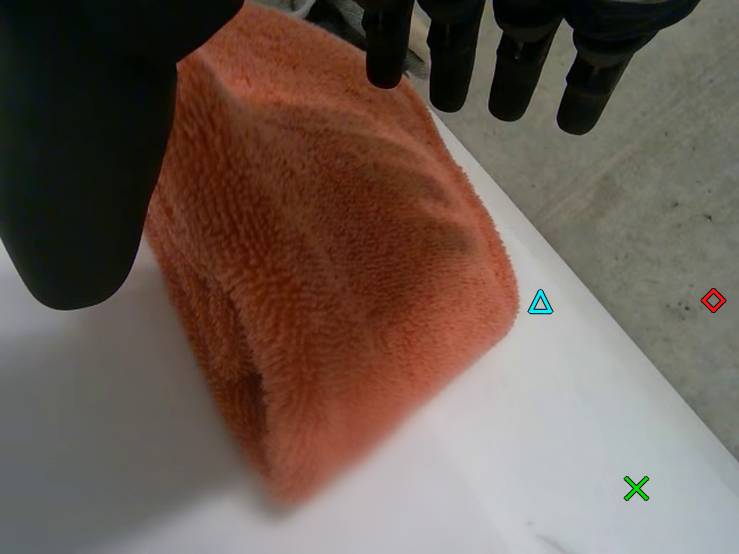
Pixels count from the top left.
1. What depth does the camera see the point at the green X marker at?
Approx. 28.3cm.
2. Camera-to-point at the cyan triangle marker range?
Approx. 41.6cm.
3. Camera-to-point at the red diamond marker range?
Approx. 56.8cm.
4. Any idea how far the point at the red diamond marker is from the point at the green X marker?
Approx. 40.3cm.
